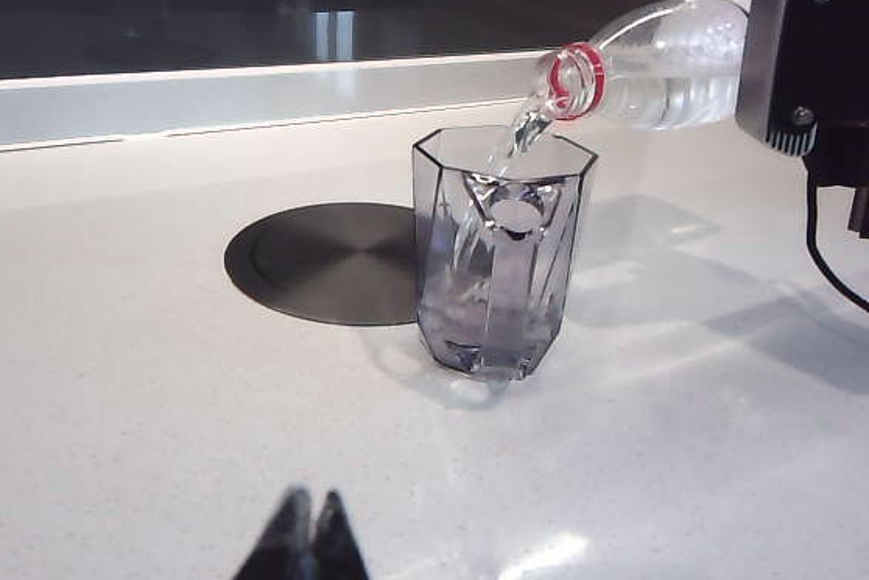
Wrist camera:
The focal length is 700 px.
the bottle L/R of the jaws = right
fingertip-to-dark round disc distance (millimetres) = 342
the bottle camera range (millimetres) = 310
